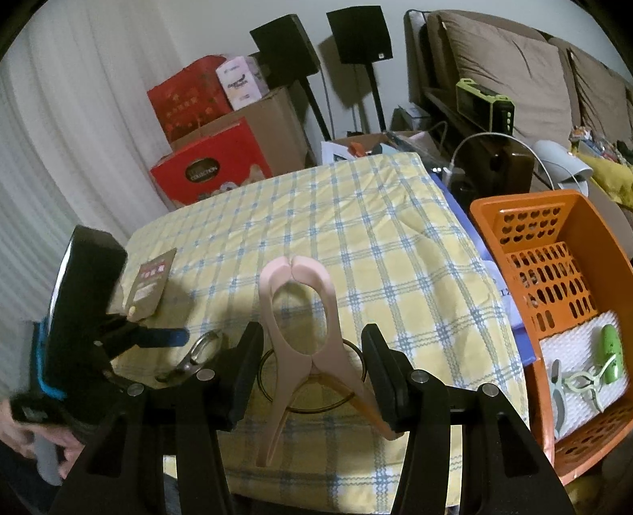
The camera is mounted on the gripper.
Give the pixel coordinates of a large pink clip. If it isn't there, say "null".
(296, 314)
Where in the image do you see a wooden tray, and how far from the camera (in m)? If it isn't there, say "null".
null
